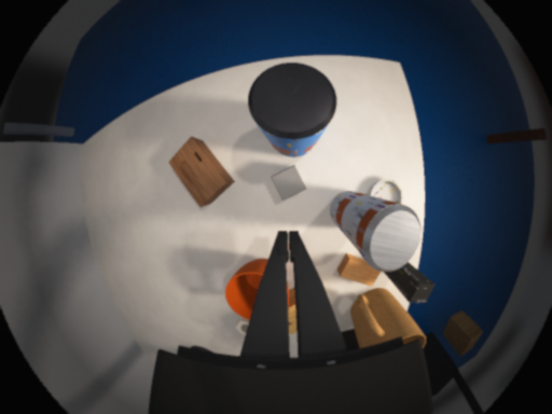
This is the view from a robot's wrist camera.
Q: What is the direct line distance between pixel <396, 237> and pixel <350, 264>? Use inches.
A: 5
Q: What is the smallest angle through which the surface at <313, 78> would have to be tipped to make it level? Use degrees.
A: 1
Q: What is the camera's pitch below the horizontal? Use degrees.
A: 79
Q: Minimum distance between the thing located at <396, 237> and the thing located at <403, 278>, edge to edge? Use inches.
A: 3
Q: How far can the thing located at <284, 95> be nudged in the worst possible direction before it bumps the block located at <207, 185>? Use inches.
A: 3
